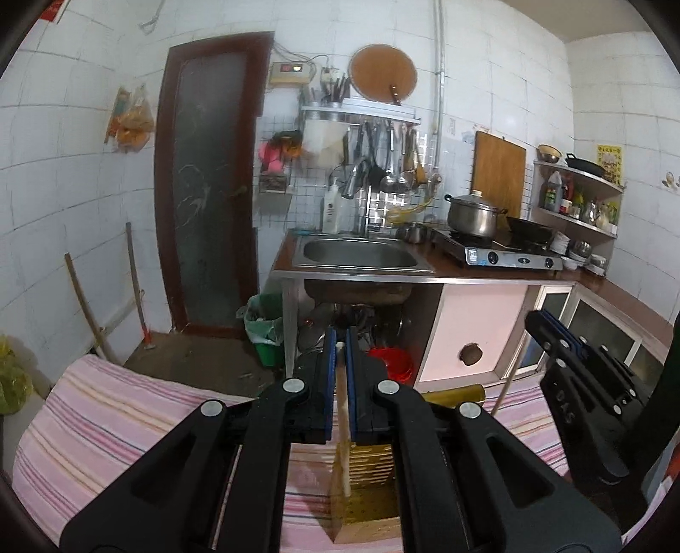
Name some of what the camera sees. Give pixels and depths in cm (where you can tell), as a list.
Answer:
- slotted bamboo holder (367, 480): 20.8 cm
- pale wooden chopstick (342, 430)
- pink striped cloth (106, 417)

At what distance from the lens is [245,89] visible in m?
1.067

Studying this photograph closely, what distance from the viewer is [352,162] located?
1188mm

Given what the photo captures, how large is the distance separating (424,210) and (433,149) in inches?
13.69

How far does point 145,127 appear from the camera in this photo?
100.3cm

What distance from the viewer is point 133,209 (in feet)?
3.977

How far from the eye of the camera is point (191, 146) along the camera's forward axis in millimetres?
1156

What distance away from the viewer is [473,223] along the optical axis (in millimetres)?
1019

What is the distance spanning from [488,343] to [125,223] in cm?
219.2

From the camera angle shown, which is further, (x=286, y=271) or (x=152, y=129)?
(x=152, y=129)

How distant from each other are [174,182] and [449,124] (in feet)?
5.188

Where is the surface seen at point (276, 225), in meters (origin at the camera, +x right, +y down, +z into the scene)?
(-0.337, -0.239, 1.347)

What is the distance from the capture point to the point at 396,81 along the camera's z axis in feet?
3.602

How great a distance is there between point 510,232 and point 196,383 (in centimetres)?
196.1

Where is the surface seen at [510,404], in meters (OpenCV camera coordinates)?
(0.284, 0.222, 0.327)

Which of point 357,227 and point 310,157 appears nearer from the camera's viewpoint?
point 310,157

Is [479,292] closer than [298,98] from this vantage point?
Yes

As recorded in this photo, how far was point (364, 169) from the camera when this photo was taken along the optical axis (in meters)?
1.147
